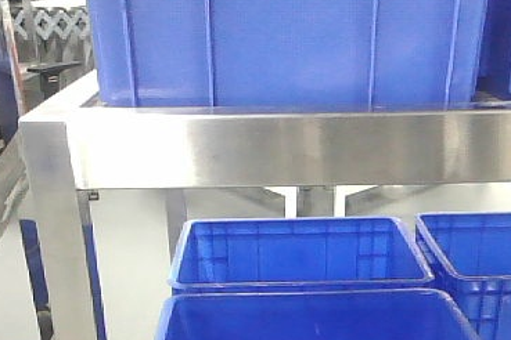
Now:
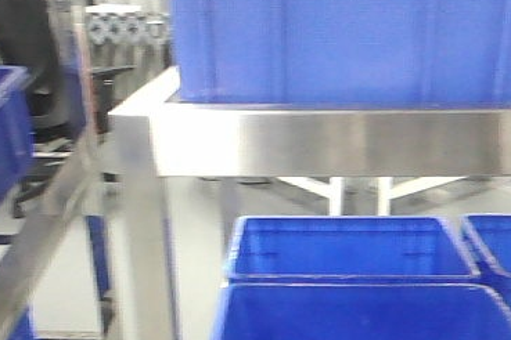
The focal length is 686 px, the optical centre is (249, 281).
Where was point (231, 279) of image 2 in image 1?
[175, 290]
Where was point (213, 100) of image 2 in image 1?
[138, 103]
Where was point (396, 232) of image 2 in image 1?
[350, 234]
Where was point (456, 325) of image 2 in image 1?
[411, 332]
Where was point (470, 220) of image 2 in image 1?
[423, 220]
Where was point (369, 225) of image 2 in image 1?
[321, 227]
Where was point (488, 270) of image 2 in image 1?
[442, 272]
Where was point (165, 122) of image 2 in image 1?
[83, 128]
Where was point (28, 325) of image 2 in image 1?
out of view
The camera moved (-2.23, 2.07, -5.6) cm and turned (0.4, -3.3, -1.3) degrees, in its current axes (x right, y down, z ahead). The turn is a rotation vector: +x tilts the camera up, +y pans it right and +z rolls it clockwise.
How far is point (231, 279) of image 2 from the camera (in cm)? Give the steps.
Same point in image 1: (175, 290)
Lens distortion: small
Corrected for the turn = (175, 290) rotated by (-0.4, 3.3, 1.3) degrees = (215, 294)
Shift in x = 215 − 231 = -16 px
Pixels from centre = 215 − 249 = -34 px
Depth = (focal length × move right − pixels from centre × move ahead) ÷ shift = (686 × (-2.23) − (-34) × (-5.6)) ÷ (-16) = (-1529.78 − 190.4) ÷ (-16) = -1720.18 ÷ (-16) = 107.5 cm
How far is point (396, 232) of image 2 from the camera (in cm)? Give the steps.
Same point in image 1: (350, 234)
Lens distortion: small
Corrected for the turn = (350, 234) rotated by (-0.4, 3.3, 1.3) degrees = (392, 241)
Shift in y = 241 − 232 = 9 px, too small to triangulate
Depth ≈ 137.3 cm
